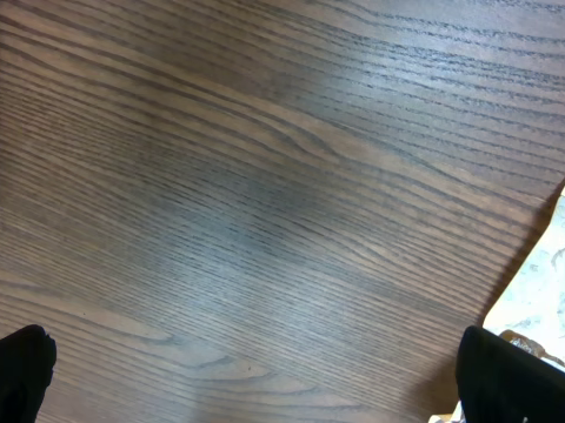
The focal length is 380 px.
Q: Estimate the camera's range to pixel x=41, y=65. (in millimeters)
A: 183 millimeters
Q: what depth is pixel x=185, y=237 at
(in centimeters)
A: 21.3 centimeters
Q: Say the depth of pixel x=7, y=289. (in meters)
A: 0.234 meters
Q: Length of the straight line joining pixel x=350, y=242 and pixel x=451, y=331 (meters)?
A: 0.079 meters
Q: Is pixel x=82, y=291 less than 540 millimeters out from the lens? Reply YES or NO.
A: YES
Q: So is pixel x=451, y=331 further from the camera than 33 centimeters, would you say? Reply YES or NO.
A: NO
